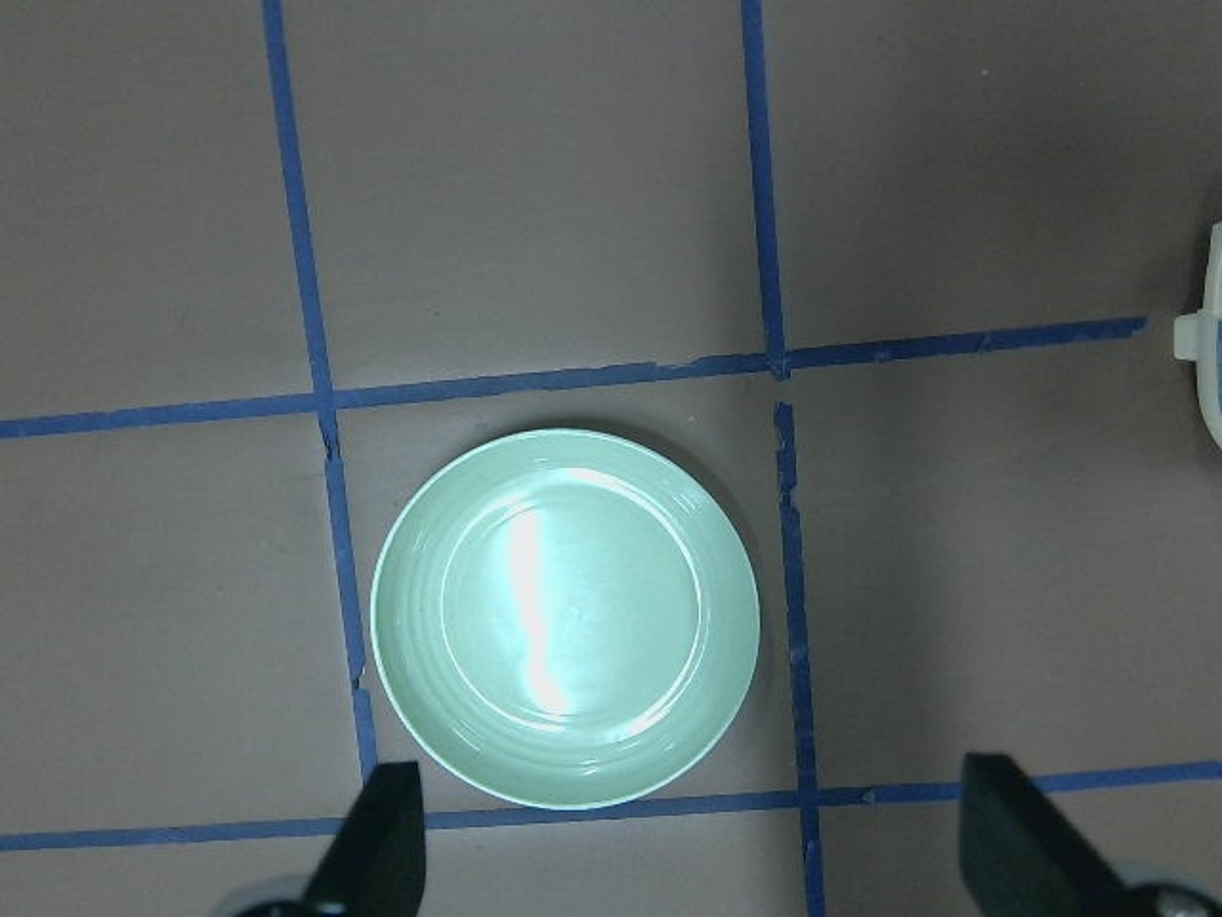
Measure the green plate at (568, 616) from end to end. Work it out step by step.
Actual span ≈ 20.6 cm
Opposite edges: (371, 619), (758, 619)
Span in pixels = 758 - 371 = 387 px
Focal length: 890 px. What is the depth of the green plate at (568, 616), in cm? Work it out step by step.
Distance from the camera = focal length · actual span / span in pixels = 890 · 20.6 / 387 = 47.4 cm
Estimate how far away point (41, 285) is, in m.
0.48
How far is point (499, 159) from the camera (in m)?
0.46
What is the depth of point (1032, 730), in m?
0.48
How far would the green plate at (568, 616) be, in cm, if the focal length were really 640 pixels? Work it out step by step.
Distance from the camera = focal length · actual span / span in pixels = 640 · 20.6 / 387 = 34.1 cm
